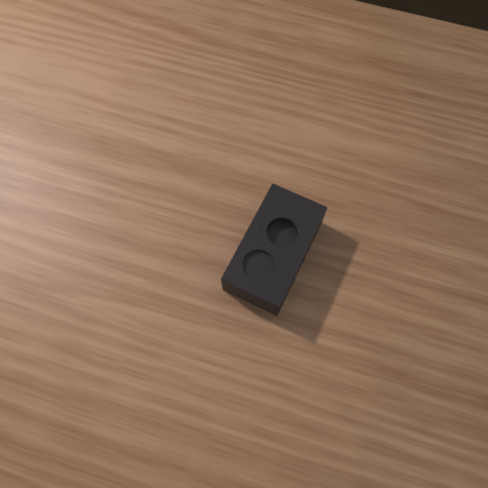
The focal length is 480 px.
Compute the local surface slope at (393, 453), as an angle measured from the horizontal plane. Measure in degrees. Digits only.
0

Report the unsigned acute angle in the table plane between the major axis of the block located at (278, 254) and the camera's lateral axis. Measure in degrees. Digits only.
63

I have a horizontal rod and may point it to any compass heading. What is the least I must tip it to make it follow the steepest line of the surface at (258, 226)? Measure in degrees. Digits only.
0

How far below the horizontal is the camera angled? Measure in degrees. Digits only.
69

